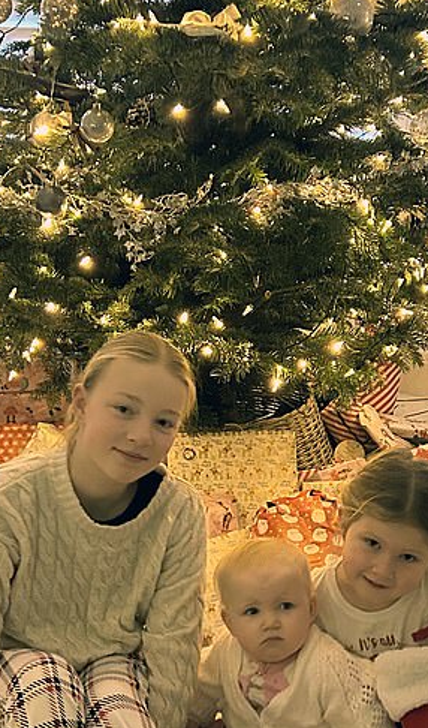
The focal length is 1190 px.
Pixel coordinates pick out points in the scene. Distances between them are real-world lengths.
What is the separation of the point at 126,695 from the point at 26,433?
1254 mm

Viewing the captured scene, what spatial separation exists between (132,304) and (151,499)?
27.5 inches

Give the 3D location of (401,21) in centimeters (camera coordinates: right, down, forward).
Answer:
(37, -67, 240)

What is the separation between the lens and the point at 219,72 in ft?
7.32

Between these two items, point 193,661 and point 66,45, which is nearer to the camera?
point 193,661

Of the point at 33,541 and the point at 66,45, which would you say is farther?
the point at 66,45

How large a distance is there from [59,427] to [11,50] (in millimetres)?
840

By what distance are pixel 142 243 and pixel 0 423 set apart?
0.99m

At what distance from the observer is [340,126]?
257 centimetres

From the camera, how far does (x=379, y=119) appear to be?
241 cm

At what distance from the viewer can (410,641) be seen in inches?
69.9

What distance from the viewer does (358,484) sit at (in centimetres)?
175

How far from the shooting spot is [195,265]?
7.41 ft

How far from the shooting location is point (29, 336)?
7.70 ft

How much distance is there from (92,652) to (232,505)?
0.79 m

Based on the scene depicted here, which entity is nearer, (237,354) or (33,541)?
(33,541)

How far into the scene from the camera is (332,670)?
69.4 inches

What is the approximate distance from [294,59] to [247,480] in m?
0.85

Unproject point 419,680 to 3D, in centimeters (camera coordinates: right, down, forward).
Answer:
(29, 45, 170)

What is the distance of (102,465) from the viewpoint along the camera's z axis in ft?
5.41

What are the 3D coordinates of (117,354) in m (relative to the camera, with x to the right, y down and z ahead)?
(-0.14, -0.01, 1.67)
